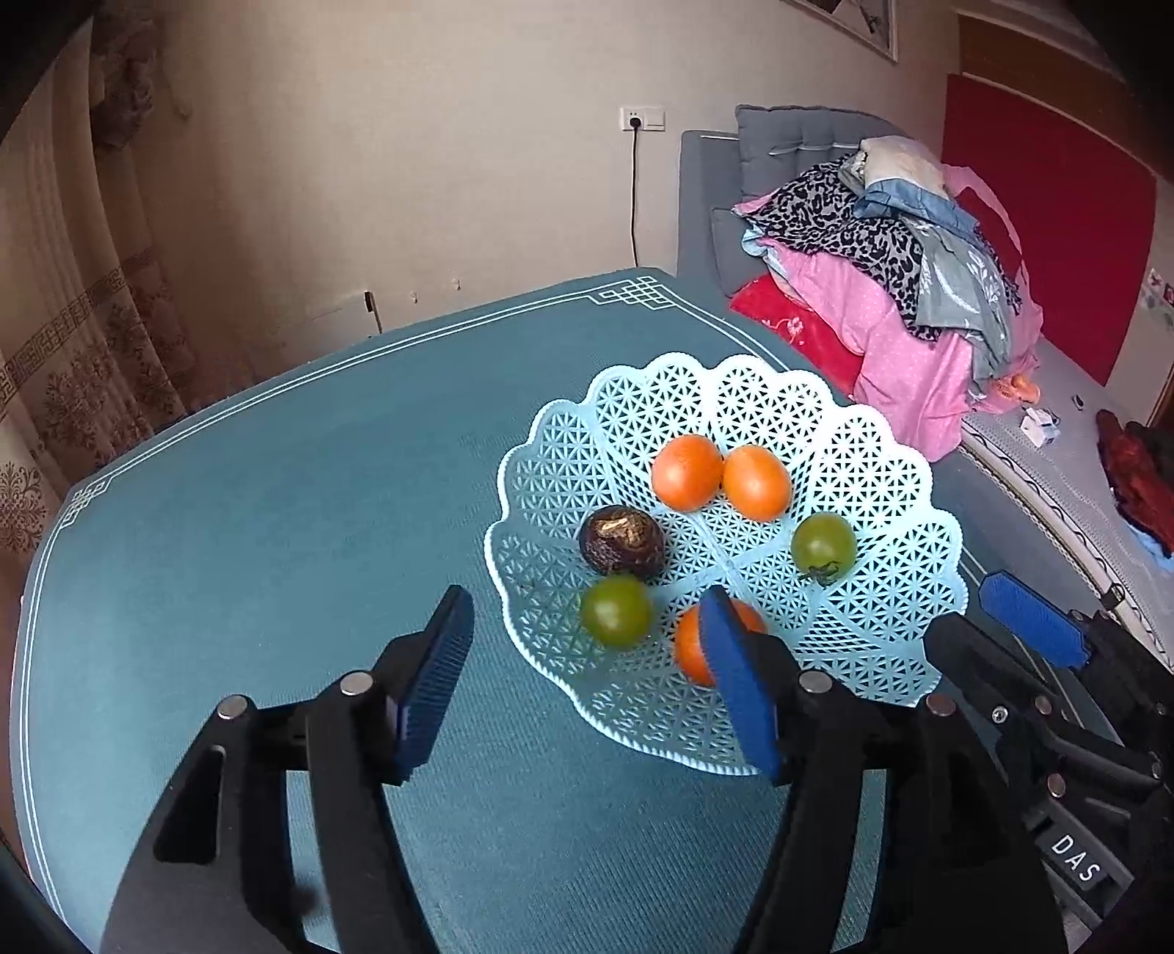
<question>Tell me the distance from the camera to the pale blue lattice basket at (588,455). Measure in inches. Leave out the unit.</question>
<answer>9.4</answer>
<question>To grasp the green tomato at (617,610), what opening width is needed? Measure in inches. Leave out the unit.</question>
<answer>1.2</answer>
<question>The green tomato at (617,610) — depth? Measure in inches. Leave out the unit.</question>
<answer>6.8</answer>
